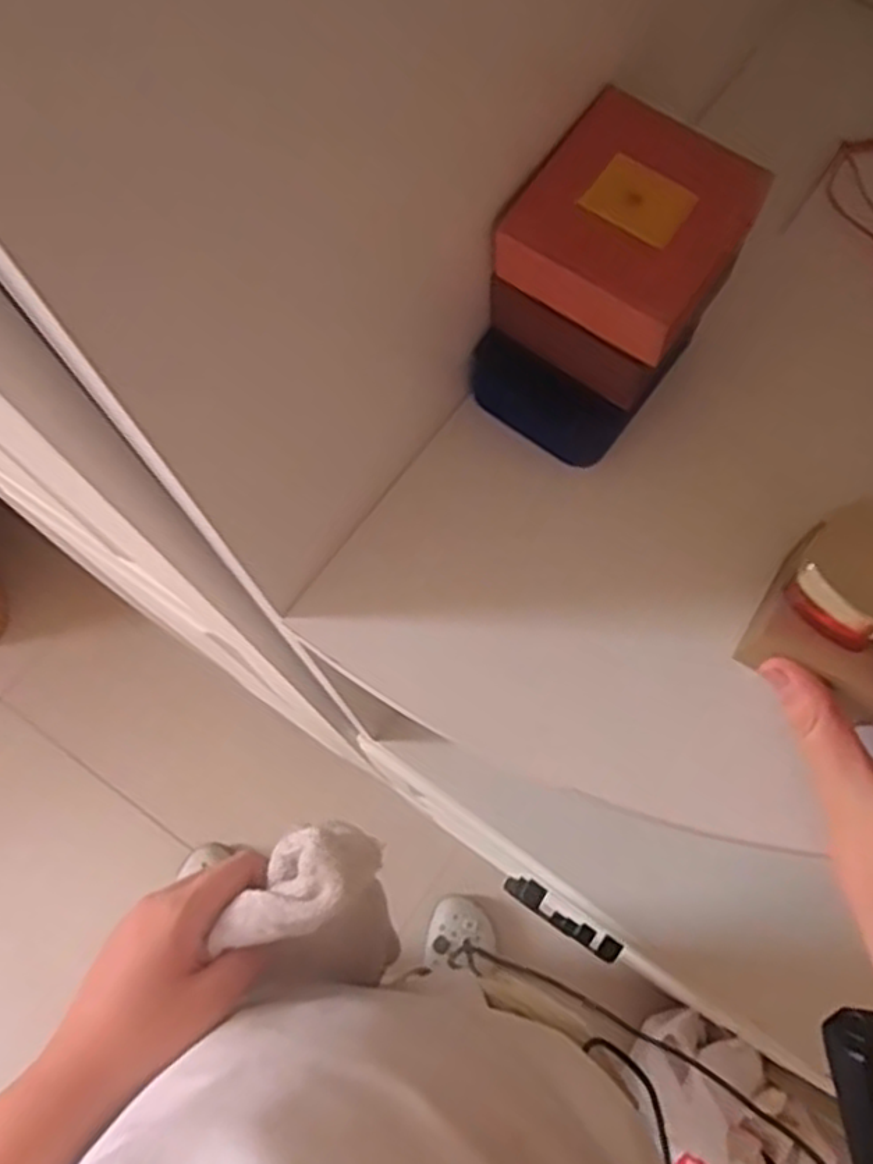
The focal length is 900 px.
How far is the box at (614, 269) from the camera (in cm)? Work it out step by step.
Edge pixels: (689, 127), (542, 357)
Actual size: about 11.1 cm
Size in the image = sqrt((689 - 542)^2 + (357 - 127)^2) = 273 px
Depth = focal length * actual size / size in the image = 900 * 11.1 / 273 = 36.6 cm
